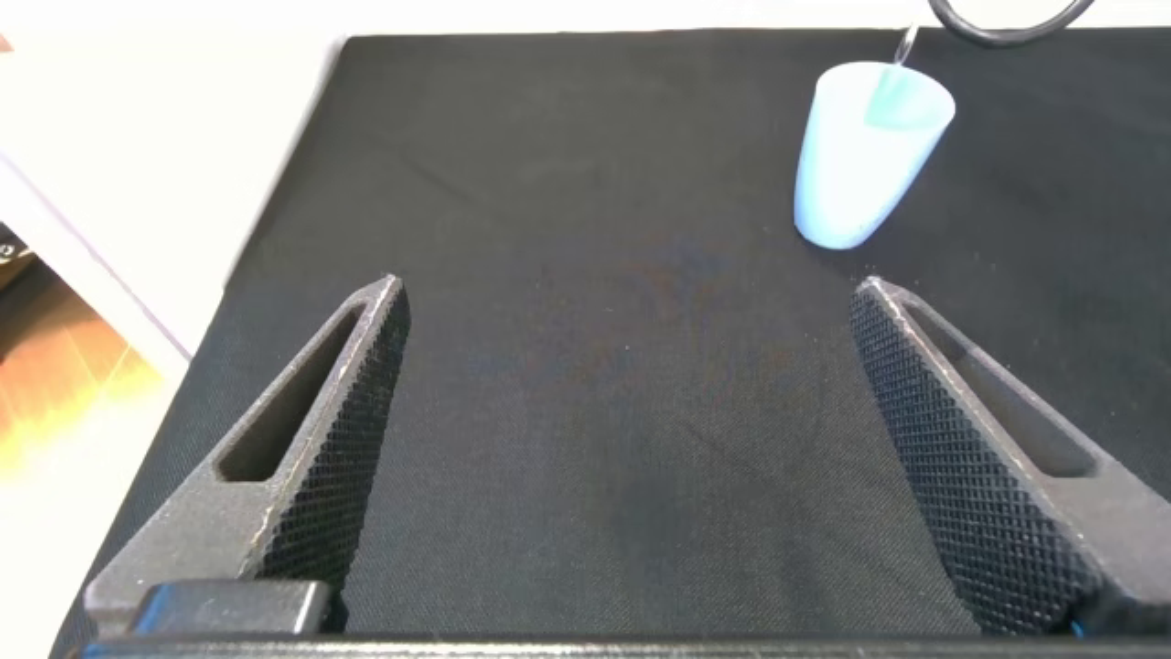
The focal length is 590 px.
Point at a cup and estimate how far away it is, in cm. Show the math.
Location: (884, 108)
Edges: (807, 120), (910, 183)
Size in the image = sqrt((910 - 807)^2 + (183 - 120)^2) = 121 px
Real size ≈ 7.4 cm
Distance = focal length * real size / size in the image = 590 * 7.4 / 121 = 36.1 cm
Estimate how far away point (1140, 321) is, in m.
0.37
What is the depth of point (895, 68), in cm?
36.5
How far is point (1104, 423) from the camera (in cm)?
33.1
